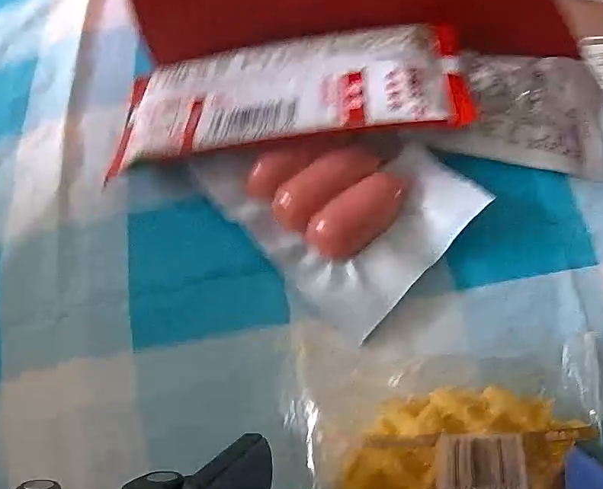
Query: Which is at less depth: point column 338, row 359 or point column 521, row 49?
Result: point column 338, row 359
Query: Range to point column 469, row 101, in inches?
Result: about 7.5 inches
Query: i need the depth for point column 567, row 91
Measure in inches.
Result: about 8.6 inches
